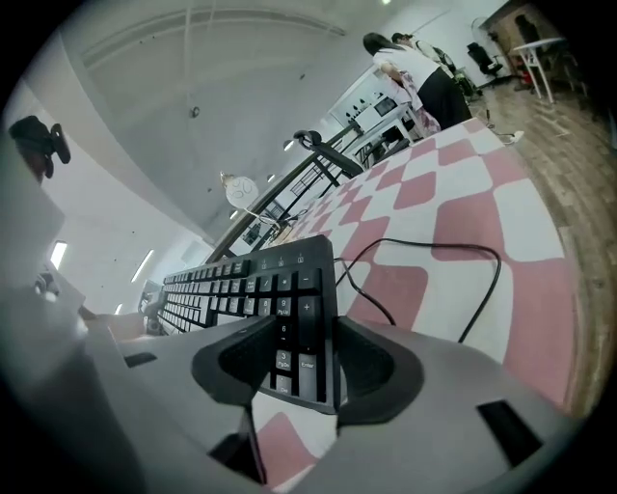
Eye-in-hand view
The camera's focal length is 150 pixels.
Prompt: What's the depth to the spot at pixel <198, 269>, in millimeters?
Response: 151 millimeters

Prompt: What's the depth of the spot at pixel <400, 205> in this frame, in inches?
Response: 7.6 inches

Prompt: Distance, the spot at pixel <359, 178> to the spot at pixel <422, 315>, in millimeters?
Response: 450 millimeters

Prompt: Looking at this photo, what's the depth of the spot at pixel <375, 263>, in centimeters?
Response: 16.1 centimeters

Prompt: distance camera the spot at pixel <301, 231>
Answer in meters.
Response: 0.537 meters

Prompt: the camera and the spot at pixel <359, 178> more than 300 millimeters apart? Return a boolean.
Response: true

